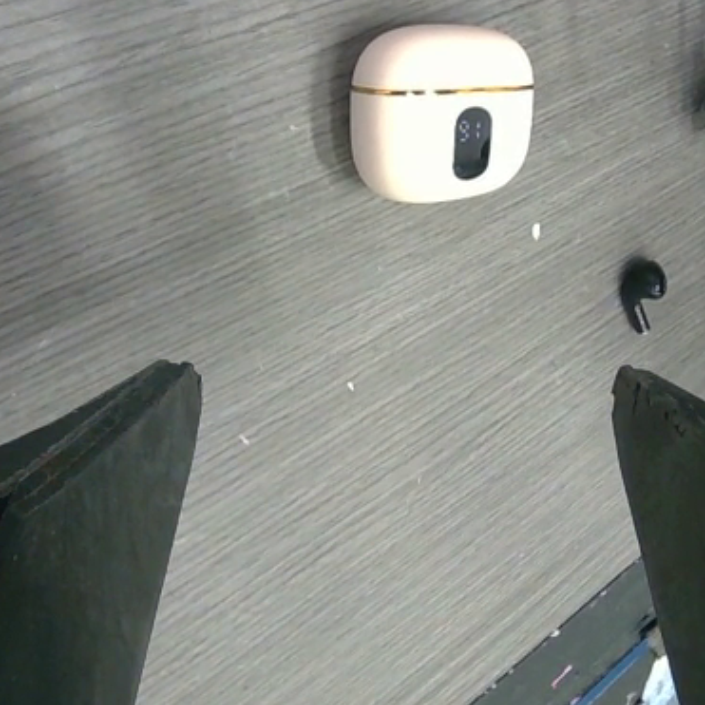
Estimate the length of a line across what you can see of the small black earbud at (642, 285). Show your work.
Physical span ~ 2.3 cm
Opposite edges: (628, 317), (653, 261)
Span in pixels = sqrt((653 - 628)**2 + (317 - 261)**2) = 61 px
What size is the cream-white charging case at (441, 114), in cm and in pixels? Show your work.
Physical span ~ 4.3 cm
Opposite edges: (441, 25), (441, 200)
Span in pixels = 200 - 25 = 175 px
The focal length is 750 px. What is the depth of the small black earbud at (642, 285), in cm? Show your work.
Distance = focal length * physical span / span in pixels = 750 * 2.3 / 61 = 28.3 cm
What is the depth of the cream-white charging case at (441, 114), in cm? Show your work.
Distance = focal length * physical span / span in pixels = 750 * 4.3 / 175 = 18.4 cm
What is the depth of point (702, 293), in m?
0.319
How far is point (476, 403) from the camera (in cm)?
25.6
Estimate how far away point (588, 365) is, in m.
0.287
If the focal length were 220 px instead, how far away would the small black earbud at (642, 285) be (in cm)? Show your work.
Distance = focal length * physical span / span in pixels = 220 * 2.3 / 61 = 8.3 cm
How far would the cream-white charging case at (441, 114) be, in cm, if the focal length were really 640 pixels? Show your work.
Distance = focal length * physical span / span in pixels = 640 * 4.3 / 175 = 15.7 cm
